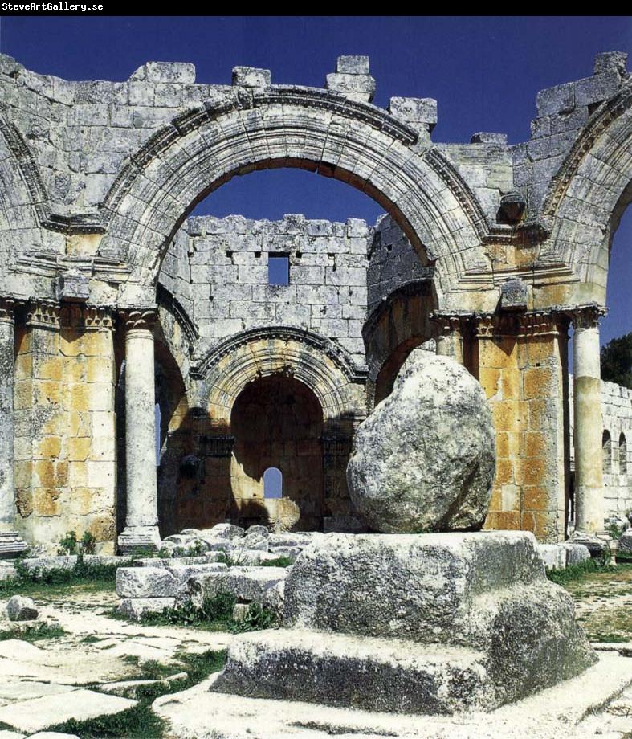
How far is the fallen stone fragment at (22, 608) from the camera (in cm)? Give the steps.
Endpoints: (6, 608), (37, 609)
Actual span ≈ 27.5 cm
Apparent span = sqrt((37 - 6)^2 + (609 - 608)^2) = 31 px
Focal length ≈ 970 px
Depth = focal length * actual span / apparent span = 970 * 27.5 / 31 = 860.5 cm
